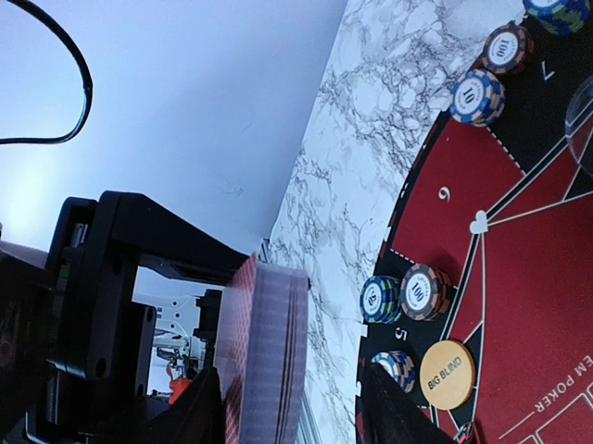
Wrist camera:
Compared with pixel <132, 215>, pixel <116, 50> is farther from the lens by 36.8 cm.
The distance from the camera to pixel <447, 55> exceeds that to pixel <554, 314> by 11.3 cm.
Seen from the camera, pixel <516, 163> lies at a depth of 16.1 cm.
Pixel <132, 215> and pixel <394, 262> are 22.3 cm apart.
